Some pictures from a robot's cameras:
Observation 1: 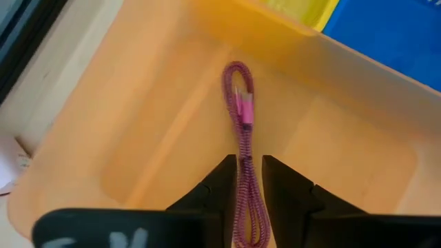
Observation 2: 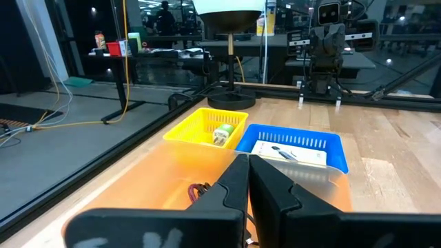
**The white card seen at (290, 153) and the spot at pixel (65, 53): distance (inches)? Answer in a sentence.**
In the real scene, the white card seen at (290, 153) and the spot at pixel (65, 53) are separated by 217.5 in, point to point.

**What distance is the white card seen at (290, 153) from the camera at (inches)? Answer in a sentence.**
Relative to the camera, the white card seen at (290, 153) sits at a depth of 14.4 in.

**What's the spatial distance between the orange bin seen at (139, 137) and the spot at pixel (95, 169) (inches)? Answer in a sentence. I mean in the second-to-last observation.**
The orange bin seen at (139, 137) and the spot at pixel (95, 169) are 1.7 in apart.

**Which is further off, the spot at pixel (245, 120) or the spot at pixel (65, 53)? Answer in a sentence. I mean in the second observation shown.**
Measured from the camera, the farther of the spot at pixel (245, 120) and the spot at pixel (65, 53) is the spot at pixel (65, 53).

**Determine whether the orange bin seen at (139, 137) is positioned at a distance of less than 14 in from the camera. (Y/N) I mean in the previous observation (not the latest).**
Y

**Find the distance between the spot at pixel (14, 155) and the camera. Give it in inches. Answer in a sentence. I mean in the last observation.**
The range from the camera to the spot at pixel (14, 155) is 85.9 in.

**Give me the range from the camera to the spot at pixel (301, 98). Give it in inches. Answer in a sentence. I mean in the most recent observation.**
The scene depth at the spot at pixel (301, 98) is 27.3 in.

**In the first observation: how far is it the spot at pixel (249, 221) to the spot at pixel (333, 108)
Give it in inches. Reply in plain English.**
Straight-line distance, the spot at pixel (249, 221) to the spot at pixel (333, 108): 4.6 in.

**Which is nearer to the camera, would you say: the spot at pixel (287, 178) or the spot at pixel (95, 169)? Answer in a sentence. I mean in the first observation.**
The spot at pixel (287, 178) and the spot at pixel (95, 169) differ in depth, and the closer of them is the spot at pixel (287, 178).

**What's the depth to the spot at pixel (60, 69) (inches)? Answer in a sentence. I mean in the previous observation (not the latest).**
The spot at pixel (60, 69) has a depth from the camera of 7.7 in.

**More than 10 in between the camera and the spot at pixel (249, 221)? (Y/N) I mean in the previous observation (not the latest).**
N

